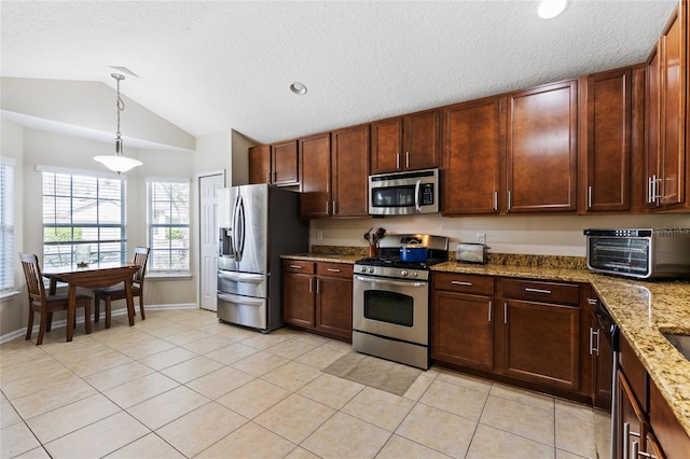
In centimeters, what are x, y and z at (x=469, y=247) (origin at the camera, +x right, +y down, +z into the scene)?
(119, 17, 299)

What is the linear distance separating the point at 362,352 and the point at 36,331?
155 inches

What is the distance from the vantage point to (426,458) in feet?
5.74

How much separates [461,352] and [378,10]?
2829mm

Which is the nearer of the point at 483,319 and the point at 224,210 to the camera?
the point at 483,319

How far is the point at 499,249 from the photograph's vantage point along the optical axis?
10.1ft

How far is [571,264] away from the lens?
2719 mm

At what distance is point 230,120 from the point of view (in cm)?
419

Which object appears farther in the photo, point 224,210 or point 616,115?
point 224,210

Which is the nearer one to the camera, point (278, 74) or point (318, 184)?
point (278, 74)

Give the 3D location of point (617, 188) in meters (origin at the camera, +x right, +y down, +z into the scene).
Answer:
(2.03, -0.31, 2.33)

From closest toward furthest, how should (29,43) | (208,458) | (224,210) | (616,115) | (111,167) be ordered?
(208,458) < (616,115) < (29,43) < (111,167) < (224,210)

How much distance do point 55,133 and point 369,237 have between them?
13.7 feet

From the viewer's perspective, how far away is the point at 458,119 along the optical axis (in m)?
2.97

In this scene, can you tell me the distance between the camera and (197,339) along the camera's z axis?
3.56 metres

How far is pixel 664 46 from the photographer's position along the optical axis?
190 cm

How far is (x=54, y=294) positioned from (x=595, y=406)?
5.35 meters

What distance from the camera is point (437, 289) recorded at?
2789 mm

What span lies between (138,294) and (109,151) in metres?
2.10

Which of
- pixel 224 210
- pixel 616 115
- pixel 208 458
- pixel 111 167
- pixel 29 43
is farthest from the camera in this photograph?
pixel 224 210

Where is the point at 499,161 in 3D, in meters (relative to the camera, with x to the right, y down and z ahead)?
(1.37, -0.61, 2.78)

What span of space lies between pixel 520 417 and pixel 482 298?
33.0 inches

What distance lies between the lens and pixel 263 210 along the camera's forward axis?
3.72m
